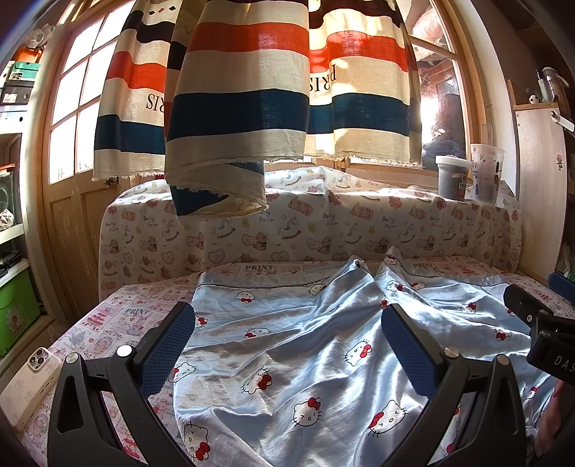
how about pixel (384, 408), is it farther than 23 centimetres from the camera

nope

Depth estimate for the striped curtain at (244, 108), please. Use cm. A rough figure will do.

It's 27 centimetres away.

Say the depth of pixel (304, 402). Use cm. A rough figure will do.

Approximately 14 centimetres.

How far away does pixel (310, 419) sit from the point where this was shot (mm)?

Around 124 millimetres.

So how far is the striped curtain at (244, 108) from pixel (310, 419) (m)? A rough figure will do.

~0.36 metres

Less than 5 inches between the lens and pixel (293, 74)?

nope

